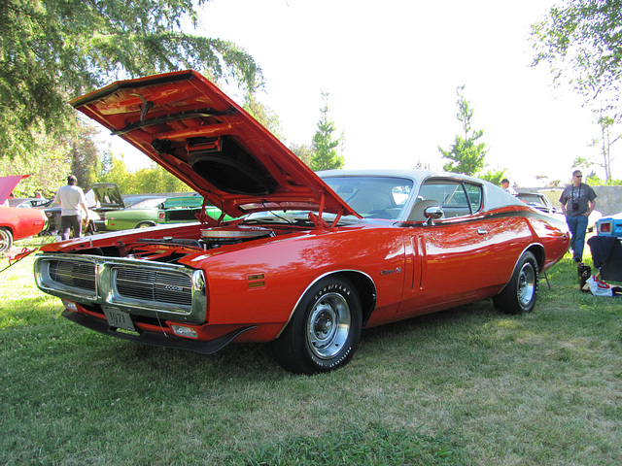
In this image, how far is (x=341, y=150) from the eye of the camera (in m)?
45.4

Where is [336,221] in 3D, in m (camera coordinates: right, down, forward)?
(0.19, -0.08, 3.54)

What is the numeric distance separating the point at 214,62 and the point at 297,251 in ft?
31.7

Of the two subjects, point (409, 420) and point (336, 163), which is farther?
point (336, 163)

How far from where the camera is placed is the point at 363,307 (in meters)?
3.52

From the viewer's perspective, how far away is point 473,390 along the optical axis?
9.63 ft

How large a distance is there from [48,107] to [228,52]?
169 inches

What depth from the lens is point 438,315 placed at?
16.1 feet

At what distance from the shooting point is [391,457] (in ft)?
7.03

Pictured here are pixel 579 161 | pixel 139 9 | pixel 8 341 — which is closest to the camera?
pixel 8 341

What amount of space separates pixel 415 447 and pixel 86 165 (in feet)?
172

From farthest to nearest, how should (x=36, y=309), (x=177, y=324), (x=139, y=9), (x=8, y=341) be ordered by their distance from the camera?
(x=139, y=9) → (x=36, y=309) → (x=8, y=341) → (x=177, y=324)

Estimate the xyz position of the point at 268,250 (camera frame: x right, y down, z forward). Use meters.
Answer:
(-0.26, 0.11, 2.89)

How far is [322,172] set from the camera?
472cm

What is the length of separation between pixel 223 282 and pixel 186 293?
23 cm

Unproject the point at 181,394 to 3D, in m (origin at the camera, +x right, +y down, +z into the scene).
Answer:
(-0.78, 0.97, 2.84)

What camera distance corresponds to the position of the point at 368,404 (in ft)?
8.84

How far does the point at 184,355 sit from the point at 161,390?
2.11ft

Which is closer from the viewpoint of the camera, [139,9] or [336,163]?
[139,9]

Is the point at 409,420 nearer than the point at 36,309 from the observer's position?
Yes

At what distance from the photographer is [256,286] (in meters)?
2.76

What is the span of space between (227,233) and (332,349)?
1125 mm

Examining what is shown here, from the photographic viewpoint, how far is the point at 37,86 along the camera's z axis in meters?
10.3
